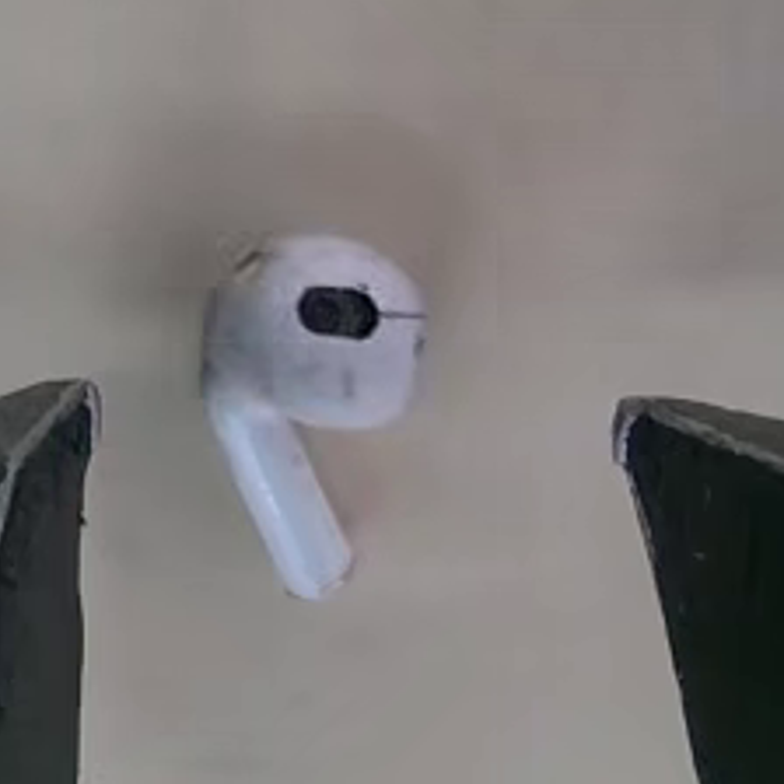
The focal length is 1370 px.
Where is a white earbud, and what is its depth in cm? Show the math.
Pixel: (316, 323)
Opposite edges: (267, 547), (333, 239)
Size in pixels = √((333 - 267)² + (547 - 239)²) = 315 px
Actual size ≈ 2.5 cm
Depth = focal length × actual size / size in pixels = 1370 × 2.5 / 315 = 10.9 cm
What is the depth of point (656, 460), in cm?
10.4
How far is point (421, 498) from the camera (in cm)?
11.0
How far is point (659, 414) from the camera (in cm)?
10.3
